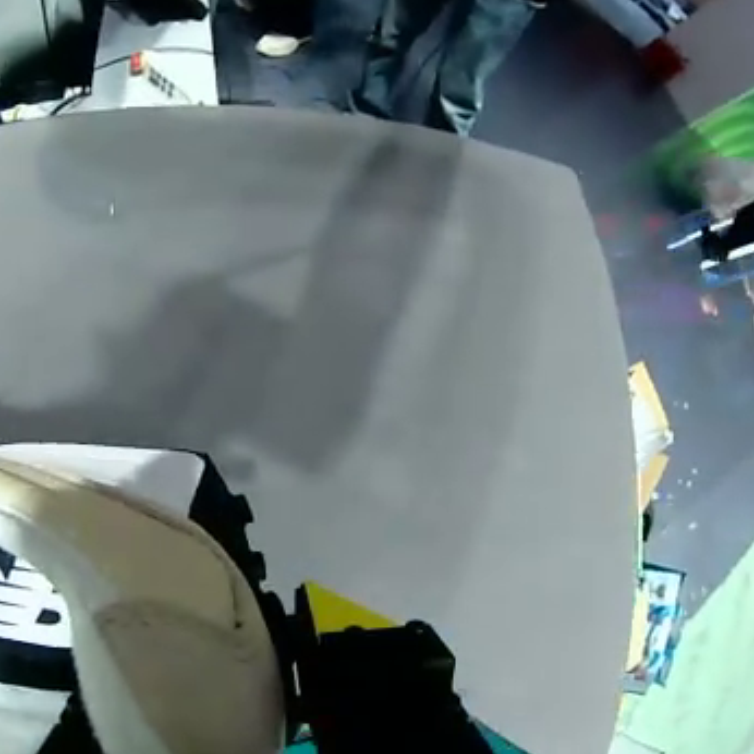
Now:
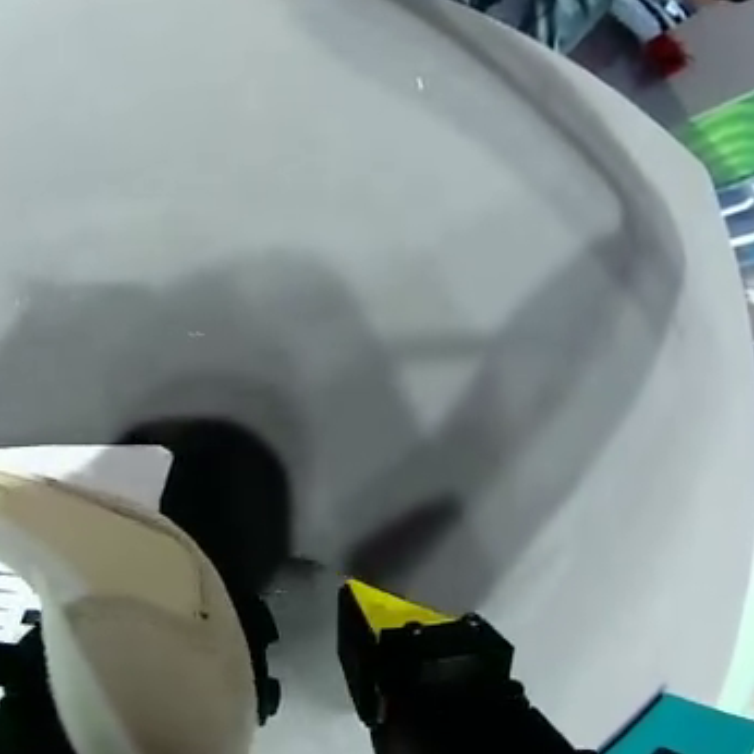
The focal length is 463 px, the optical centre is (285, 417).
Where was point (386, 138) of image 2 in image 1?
[74, 265]
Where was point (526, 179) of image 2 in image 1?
[192, 260]
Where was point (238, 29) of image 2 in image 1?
[5, 208]
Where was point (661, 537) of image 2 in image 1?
[361, 536]
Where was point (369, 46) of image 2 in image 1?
[84, 192]
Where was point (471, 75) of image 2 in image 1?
[170, 182]
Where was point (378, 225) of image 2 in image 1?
[55, 325]
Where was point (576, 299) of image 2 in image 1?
[223, 344]
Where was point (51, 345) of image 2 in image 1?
out of view
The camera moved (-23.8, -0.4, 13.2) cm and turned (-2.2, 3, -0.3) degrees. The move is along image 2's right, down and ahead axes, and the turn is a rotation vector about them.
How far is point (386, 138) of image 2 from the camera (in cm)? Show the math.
Same point in image 1: (74, 265)
Lens distortion: too large to triangulate
Depth by eye ≈ 18.9 cm
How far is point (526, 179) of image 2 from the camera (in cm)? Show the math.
Same point in image 1: (192, 260)
Lens distortion: too large to triangulate
Depth by eye ≈ 22.0 cm
